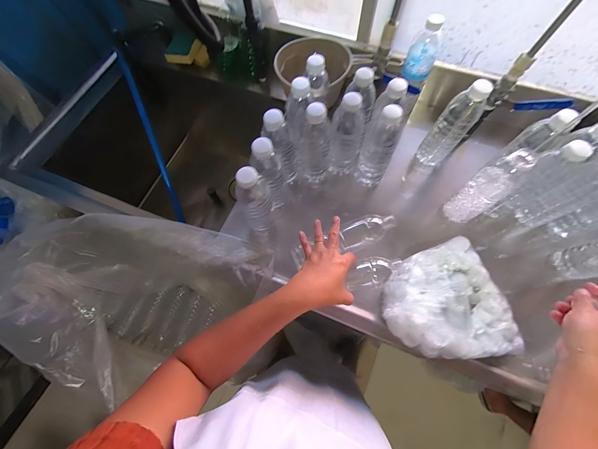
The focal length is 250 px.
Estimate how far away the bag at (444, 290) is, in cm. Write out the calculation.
Edges: (381, 313), (513, 313)
Actual span: about 23.8 cm
Apparent span = 513 - 381 = 132 px
Depth = focal length * actual span / apparent span = 250 * 23.8 / 132 = 45.1 cm
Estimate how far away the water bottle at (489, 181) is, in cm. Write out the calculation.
Edges: (448, 220), (532, 150)
Actual span: about 19.9 cm
Apparent span = sqrt((532 - 448)^2 + (220 - 150)^2) = 109 px
Depth = focal length * actual span / apparent span = 250 * 19.9 / 109 = 45.6 cm
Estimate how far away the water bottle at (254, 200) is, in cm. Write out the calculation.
Edges: (247, 166), (260, 235)
Actual span: about 13.2 cm
Apparent span = sqrt((260 - 247)^2 + (235 - 166)^2) = 70 px
Depth = focal length * actual span / apparent span = 250 * 13.2 / 70 = 47.1 cm
